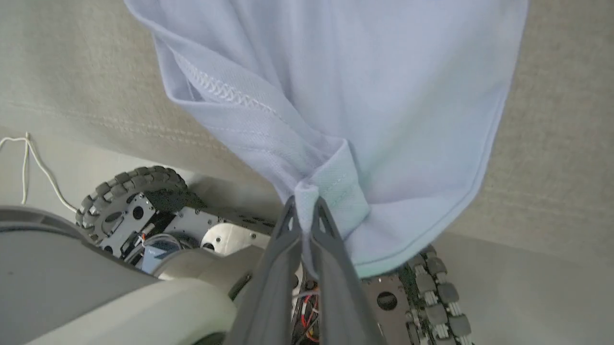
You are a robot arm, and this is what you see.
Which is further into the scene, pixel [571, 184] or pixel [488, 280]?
Pixel [488, 280], by depth.
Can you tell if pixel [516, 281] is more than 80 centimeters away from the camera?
Nope.
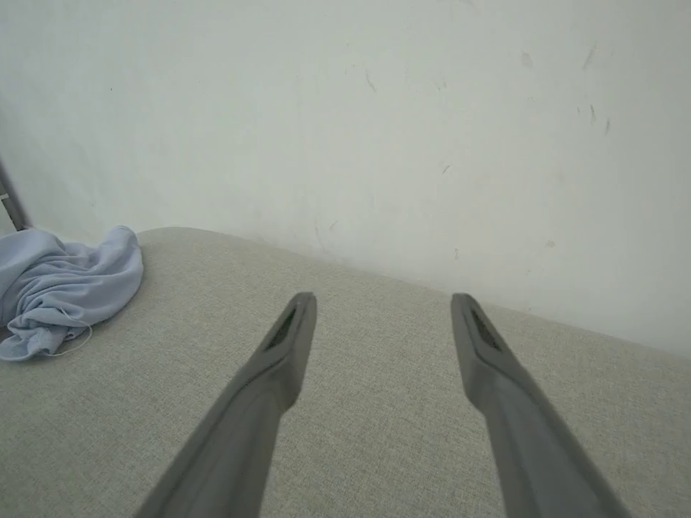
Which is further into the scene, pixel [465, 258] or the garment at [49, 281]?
Pixel [465, 258], by depth.
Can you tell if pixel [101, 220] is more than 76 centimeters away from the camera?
Yep.
